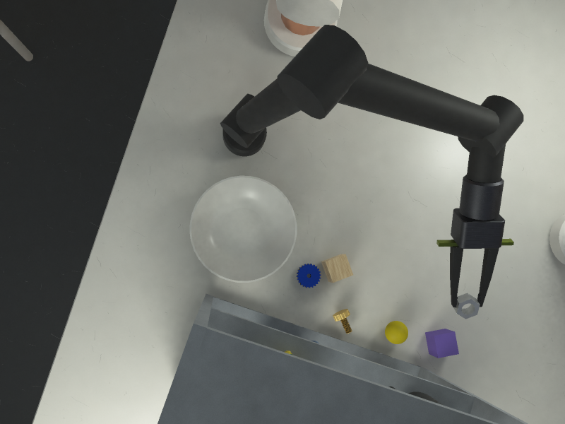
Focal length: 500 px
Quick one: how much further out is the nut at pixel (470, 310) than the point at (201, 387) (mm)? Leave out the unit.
316

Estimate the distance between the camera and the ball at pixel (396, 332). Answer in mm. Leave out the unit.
856

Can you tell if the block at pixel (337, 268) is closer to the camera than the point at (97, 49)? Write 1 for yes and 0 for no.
1

